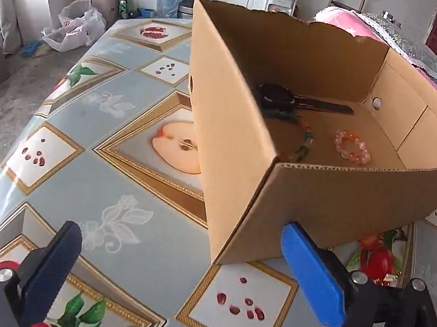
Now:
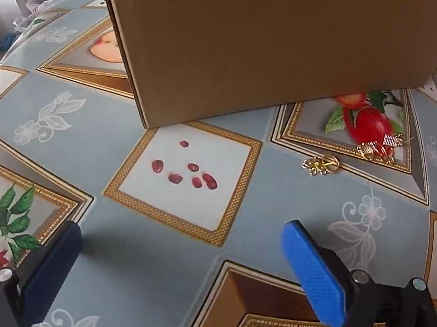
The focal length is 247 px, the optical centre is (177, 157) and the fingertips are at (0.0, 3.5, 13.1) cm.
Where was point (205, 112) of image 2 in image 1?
[265, 256]
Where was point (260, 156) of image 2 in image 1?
[296, 294]
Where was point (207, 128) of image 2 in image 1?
[263, 268]
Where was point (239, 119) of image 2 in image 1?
[286, 261]
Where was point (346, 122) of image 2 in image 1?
[361, 263]
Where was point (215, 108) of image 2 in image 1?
[274, 254]
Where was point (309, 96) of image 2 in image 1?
[339, 242]
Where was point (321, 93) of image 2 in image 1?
[349, 239]
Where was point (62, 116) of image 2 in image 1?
[129, 227]
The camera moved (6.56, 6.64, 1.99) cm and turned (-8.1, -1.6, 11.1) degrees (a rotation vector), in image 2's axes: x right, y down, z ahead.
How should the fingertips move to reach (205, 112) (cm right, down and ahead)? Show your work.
In image 1: (265, 256)
Lens distortion: too large to triangulate
Depth by eye ≈ 15.6 cm
Right of the camera = (x − centre x) × depth ÷ focal length = (205 − 177) × 15.6 ÷ 247 = 1.8 cm
Down from the camera = (y − centre y) × depth ÷ focal length = (112 − 157) × 15.6 ÷ 247 = -2.8 cm
From the fingertips = (right, down, depth) − fingertips = (1.8, -2.8, 15.6) − (0.0, 3.5, 13.1) = (1.8, -6.3, 2.5) cm
Between the fingers? no
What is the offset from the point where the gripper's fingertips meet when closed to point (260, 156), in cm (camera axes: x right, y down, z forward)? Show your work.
In image 1: (296, 294)
Lens distortion: too large to triangulate
Depth by eye ≈ 14.6 cm
Right of the camera ≈ 5.1 cm
Down from the camera ≈ -0.1 cm
From the fingertips = (right, down, depth) − fingertips = (5.1, -0.1, 14.6) − (0.0, 3.5, 13.1) = (5.1, -3.6, 1.5) cm
Between the fingers? no
